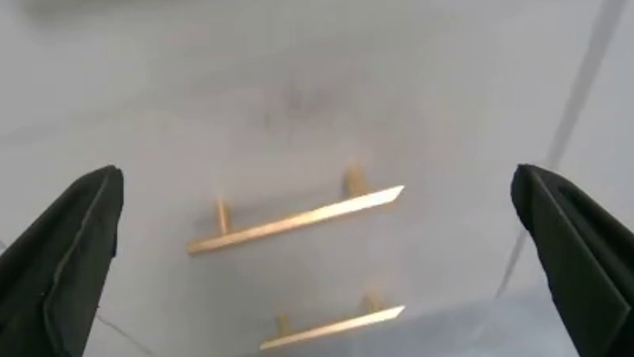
Say how far point (116, 110) is from the brass drawer handles near (298, 218). (in millimeters) Leave out the unit. 152
The brass drawer handles near (298, 218) is how far from the camera, in millimeters? Leave out the unit. 363
What's the distance to point (357, 178) from the camera position, in millimeters? Leave out the unit. 347
In terms of depth, which comes first from the camera: point (51, 130) or point (249, 175)? point (51, 130)
Is point (116, 110) in excess of 400 millimetres from the lens? no
Check which of point (143, 270) and point (225, 176) is farther from the camera. point (143, 270)
Length of the straight line joining point (225, 176) and point (143, 270), in millimeters? Leave out the unit. 119
